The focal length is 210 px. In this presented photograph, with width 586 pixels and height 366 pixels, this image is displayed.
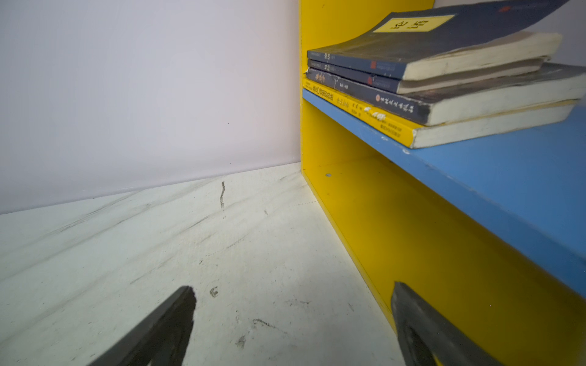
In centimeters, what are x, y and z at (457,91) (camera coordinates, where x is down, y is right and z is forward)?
(-5.0, 10.4, 12.8)

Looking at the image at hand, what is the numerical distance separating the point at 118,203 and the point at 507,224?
17.62 inches

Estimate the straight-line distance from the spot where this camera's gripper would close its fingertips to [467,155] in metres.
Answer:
0.123

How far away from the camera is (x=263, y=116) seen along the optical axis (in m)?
0.400

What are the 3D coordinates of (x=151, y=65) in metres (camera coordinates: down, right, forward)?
(-0.162, -0.213, 0.318)

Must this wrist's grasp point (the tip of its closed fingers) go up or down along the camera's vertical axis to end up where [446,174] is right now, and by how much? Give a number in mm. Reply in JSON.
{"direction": "up", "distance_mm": 52}

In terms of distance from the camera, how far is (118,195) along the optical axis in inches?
14.01

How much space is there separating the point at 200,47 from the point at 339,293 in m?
0.373

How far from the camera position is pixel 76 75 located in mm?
301

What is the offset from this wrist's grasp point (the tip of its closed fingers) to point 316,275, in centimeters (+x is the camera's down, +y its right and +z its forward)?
(4.9, 3.0, 12.8)

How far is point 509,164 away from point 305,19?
0.829 feet

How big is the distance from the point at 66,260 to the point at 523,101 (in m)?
0.459

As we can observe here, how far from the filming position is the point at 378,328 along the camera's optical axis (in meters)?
0.180

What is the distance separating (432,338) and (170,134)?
1.382 feet

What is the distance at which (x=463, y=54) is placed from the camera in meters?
0.132

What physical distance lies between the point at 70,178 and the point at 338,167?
1.568 ft

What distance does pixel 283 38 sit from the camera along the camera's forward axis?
0.346 m

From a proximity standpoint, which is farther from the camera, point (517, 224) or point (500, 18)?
point (500, 18)

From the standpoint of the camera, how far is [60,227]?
295 millimetres

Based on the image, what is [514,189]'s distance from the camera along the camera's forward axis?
9.4cm

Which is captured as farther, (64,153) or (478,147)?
(64,153)

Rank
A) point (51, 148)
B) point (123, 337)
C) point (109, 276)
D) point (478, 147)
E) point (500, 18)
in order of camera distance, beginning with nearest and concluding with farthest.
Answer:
point (123, 337) < point (478, 147) < point (500, 18) < point (109, 276) < point (51, 148)

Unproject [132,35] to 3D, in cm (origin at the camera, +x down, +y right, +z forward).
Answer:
(-19.1, -22.7, 29.6)

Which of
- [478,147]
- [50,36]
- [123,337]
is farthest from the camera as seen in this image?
[50,36]

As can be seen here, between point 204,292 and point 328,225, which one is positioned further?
point 328,225

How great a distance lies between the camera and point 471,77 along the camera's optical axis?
0.140 metres

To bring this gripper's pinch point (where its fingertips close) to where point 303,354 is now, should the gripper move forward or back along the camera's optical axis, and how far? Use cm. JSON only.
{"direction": "forward", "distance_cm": 7.3}
